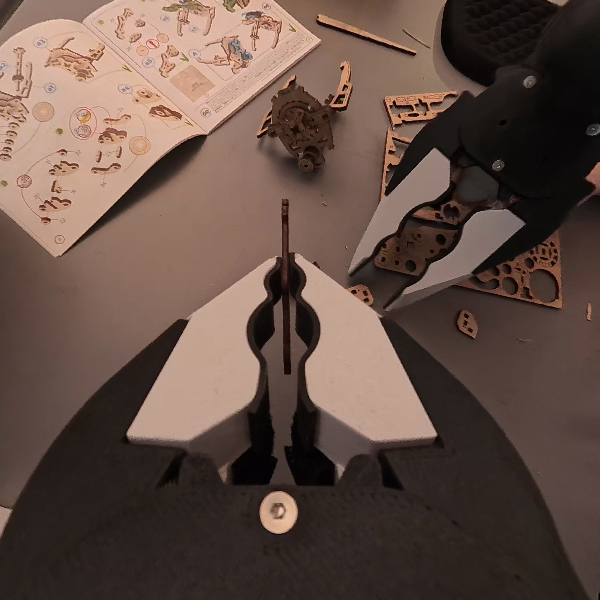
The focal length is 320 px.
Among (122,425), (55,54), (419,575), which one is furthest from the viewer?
(55,54)

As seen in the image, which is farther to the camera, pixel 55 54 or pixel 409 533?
pixel 55 54

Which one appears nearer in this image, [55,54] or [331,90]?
[55,54]

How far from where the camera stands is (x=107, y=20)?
0.257 metres

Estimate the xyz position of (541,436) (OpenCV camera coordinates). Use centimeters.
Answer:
(19.4, 10.9, 27.2)

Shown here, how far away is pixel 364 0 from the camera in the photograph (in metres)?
0.324

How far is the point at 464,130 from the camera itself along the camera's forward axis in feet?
0.622

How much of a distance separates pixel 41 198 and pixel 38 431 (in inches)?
6.15

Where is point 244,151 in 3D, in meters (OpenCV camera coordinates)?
(-0.047, -0.125, 0.266)

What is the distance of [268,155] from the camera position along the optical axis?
0.883ft

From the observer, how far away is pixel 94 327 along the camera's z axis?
8.55 inches

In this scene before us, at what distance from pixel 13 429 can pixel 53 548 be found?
20.6 cm

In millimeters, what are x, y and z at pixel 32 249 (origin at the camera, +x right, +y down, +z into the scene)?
(-186, -36, 217)

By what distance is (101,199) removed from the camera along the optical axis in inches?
8.89

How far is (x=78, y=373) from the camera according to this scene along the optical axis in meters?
0.210

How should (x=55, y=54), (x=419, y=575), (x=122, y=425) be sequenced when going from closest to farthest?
(x=419, y=575) → (x=122, y=425) → (x=55, y=54)

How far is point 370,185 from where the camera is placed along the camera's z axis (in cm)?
28.5

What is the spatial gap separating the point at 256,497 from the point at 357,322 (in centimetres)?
5.5

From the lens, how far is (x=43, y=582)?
0.144 feet

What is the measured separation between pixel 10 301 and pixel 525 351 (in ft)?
1.296

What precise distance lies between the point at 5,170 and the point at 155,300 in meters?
0.141
